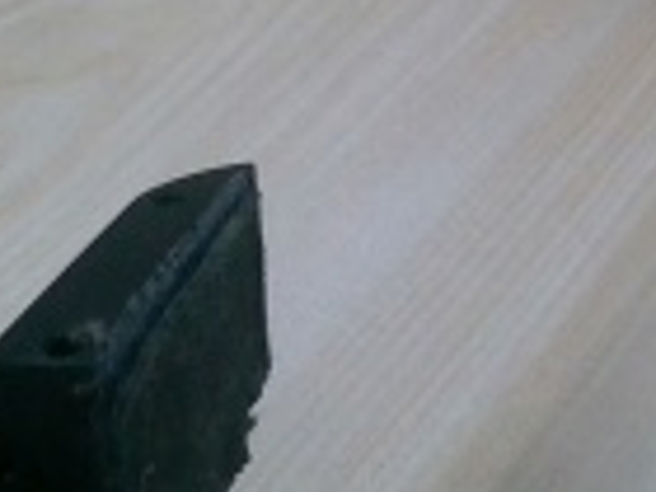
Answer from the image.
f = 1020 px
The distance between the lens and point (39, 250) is 7.2 inches.
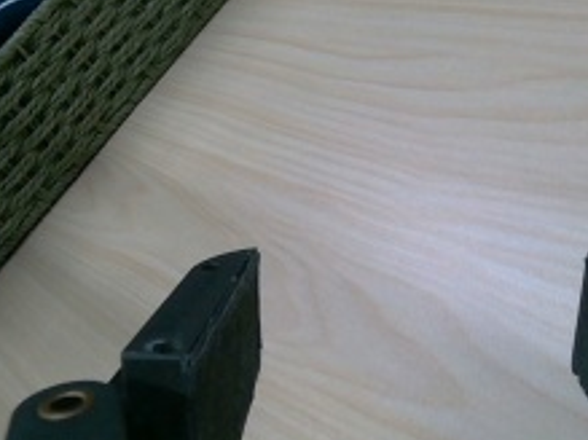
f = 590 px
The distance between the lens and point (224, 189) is 11.5 inches.
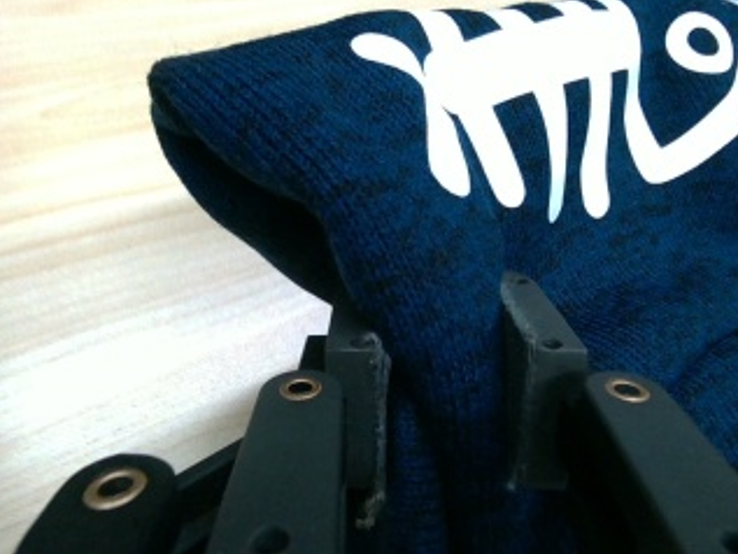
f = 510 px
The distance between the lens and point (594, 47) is 4.4 inches.
